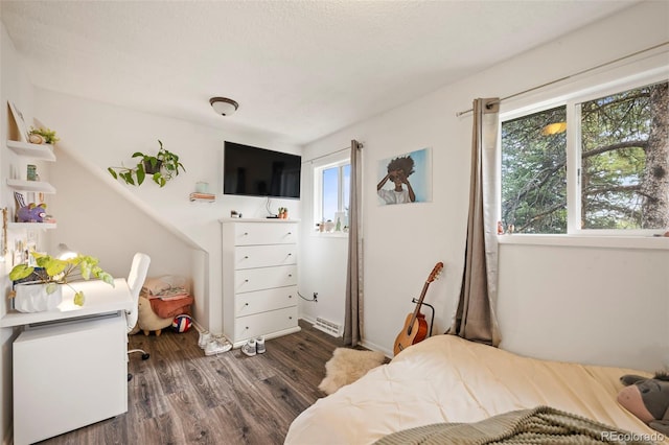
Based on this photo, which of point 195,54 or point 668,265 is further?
point 195,54

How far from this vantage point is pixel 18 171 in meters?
1.86

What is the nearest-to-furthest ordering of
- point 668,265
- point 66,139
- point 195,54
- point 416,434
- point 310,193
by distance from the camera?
point 416,434, point 668,265, point 195,54, point 66,139, point 310,193

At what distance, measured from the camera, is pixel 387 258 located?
2.70 m

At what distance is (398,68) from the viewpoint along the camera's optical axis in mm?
1994

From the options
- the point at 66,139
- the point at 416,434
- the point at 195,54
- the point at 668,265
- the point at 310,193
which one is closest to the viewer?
the point at 416,434

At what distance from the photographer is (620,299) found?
1476 millimetres

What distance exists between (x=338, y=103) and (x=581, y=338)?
245 cm

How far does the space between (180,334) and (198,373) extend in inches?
40.9

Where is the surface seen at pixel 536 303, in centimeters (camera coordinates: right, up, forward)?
(128, -51, 176)

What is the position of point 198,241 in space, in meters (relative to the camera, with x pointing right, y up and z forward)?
(-1.50, -0.21, 3.05)

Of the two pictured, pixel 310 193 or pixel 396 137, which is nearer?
pixel 396 137

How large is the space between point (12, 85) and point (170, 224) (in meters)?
1.52

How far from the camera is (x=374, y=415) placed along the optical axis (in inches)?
45.7

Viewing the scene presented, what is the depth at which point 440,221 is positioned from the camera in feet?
7.44

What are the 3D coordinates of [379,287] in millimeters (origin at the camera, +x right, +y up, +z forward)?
(452, -649, 2766)

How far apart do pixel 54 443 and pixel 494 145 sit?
3290mm

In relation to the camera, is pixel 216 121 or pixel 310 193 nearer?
pixel 216 121

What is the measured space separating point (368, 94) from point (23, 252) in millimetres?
2844

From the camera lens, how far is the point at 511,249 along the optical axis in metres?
1.88

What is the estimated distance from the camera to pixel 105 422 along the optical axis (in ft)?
5.84

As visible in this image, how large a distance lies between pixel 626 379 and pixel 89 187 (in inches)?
185

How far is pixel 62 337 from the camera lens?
5.46 ft
